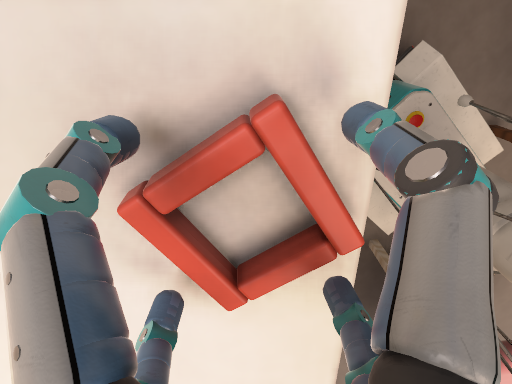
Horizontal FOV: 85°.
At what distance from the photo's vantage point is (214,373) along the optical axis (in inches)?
8.56

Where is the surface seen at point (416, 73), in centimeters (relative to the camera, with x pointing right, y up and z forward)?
(43.3, 32.0, 75.2)

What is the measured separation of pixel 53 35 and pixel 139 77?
3.1cm

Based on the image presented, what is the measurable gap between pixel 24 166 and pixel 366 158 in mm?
158

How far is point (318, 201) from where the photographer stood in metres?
0.123

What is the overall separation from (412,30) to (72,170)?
1.011m

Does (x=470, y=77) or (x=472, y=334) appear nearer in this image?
(x=472, y=334)

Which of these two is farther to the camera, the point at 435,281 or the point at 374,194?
the point at 374,194

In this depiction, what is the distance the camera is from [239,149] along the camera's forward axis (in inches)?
4.27

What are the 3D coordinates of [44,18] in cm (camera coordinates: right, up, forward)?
(-7.5, 6.1, 9.9)

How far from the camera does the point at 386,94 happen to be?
0.406 feet

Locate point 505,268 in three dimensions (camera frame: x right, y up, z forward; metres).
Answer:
(0.447, -0.137, 0.498)

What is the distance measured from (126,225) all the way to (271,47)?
0.110 meters

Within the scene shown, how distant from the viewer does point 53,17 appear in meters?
0.099

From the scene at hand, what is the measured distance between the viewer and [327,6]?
0.102 m

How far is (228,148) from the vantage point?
0.108 metres

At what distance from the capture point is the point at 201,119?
0.393 feet

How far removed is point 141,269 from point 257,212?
0.249 ft

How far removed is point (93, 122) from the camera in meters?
0.085

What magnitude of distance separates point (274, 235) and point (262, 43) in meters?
0.094

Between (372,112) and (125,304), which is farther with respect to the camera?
(125,304)

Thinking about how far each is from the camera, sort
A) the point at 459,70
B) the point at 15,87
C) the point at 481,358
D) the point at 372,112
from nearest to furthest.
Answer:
the point at 481,358 < the point at 372,112 < the point at 15,87 < the point at 459,70

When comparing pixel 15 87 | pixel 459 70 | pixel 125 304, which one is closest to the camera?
pixel 15 87
